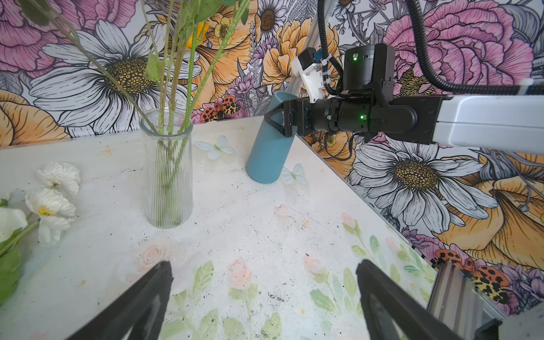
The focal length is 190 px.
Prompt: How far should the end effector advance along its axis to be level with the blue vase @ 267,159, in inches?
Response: 14.4 in

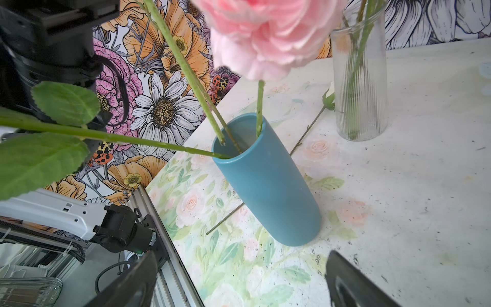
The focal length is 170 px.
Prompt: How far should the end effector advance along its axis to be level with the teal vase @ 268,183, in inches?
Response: 3.9 in

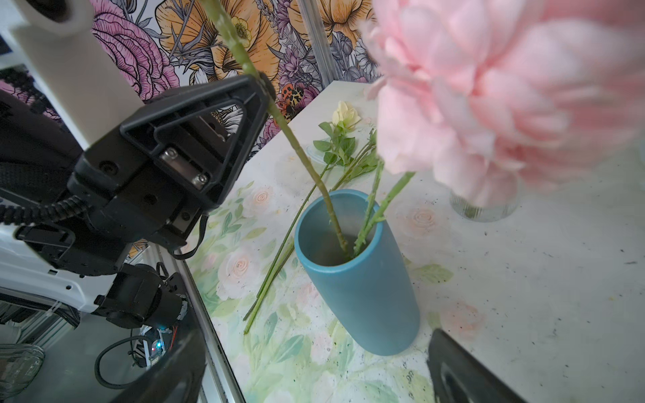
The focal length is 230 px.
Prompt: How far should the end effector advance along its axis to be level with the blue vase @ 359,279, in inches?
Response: 2.3 in

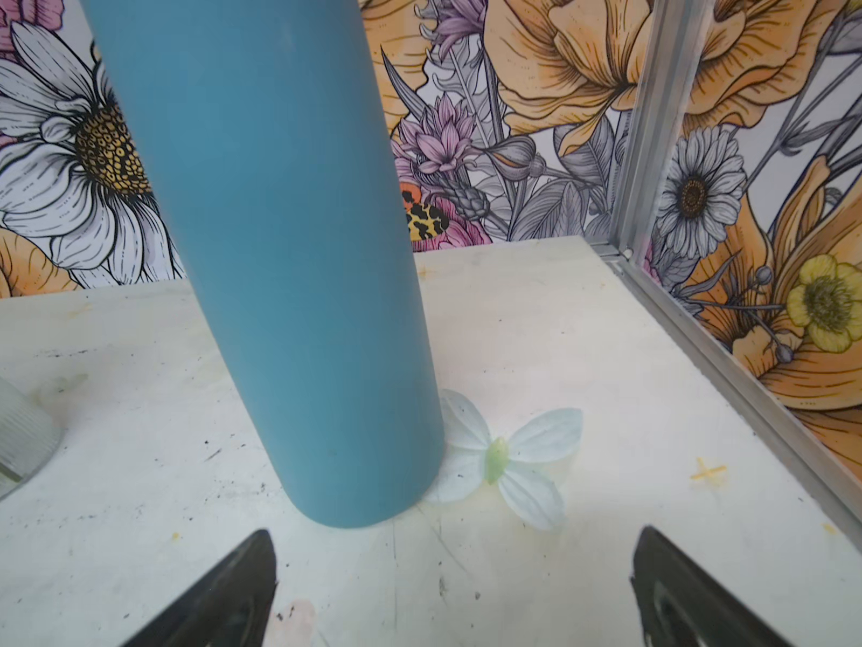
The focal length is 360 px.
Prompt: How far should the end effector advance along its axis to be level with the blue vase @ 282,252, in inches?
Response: 2.5 in

